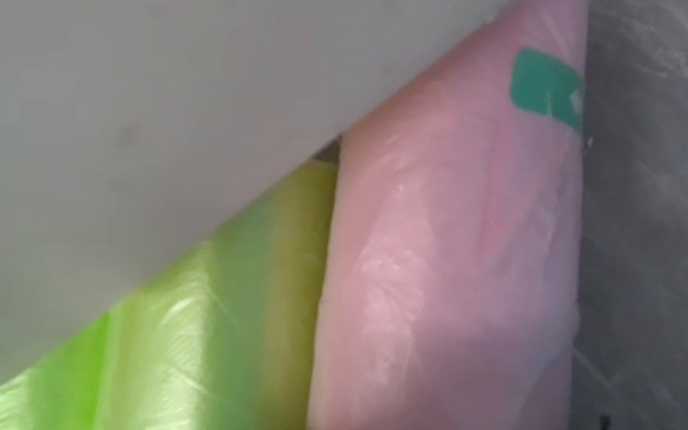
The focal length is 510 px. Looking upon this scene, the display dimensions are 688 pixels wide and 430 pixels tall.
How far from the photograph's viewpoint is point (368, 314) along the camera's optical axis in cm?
8.5

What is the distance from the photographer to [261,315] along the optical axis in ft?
0.349

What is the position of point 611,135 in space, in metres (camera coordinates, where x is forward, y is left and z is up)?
(0.111, -0.064, 0.018)

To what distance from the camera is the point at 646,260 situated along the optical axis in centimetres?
10.5

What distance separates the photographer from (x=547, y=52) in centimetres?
8.1

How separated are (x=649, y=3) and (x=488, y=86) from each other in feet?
0.214

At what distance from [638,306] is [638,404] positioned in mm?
20

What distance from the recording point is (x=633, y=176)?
10.8cm

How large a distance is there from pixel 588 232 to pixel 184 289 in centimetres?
8.8

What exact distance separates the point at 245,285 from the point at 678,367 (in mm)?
92

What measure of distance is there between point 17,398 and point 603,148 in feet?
0.459

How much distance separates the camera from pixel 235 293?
0.106m

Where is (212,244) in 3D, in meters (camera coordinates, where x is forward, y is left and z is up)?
(0.106, 0.024, -0.005)

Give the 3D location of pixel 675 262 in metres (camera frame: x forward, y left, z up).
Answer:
(0.102, -0.074, -0.010)

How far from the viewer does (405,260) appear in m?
0.083

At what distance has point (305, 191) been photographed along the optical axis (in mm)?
111

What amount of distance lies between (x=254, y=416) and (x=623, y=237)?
8.6 cm

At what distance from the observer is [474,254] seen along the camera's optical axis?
3.14 inches
